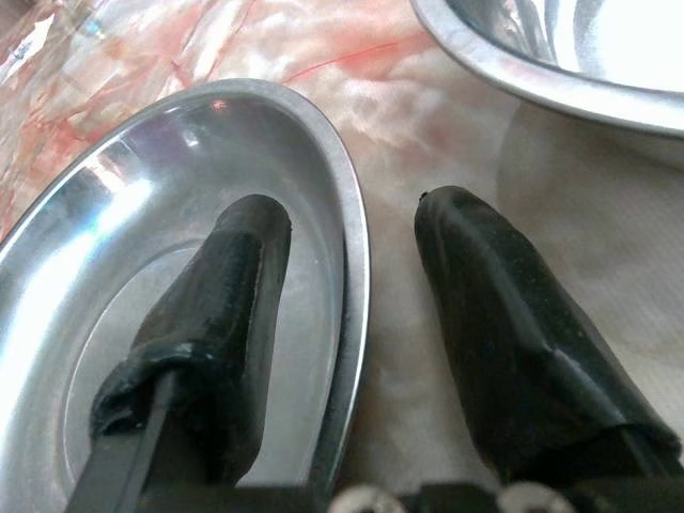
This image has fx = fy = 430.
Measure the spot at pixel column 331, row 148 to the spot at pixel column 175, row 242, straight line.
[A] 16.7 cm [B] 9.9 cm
B
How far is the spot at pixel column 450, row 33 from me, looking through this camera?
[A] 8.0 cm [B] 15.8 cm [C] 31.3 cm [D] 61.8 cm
A
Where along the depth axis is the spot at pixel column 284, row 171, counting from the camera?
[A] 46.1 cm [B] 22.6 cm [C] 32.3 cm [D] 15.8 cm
D
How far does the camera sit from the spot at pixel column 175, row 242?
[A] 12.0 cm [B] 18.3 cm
B
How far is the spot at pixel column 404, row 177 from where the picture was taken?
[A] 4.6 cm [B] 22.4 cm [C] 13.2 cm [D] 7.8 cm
C
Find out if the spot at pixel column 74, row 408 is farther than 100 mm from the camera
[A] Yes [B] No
A
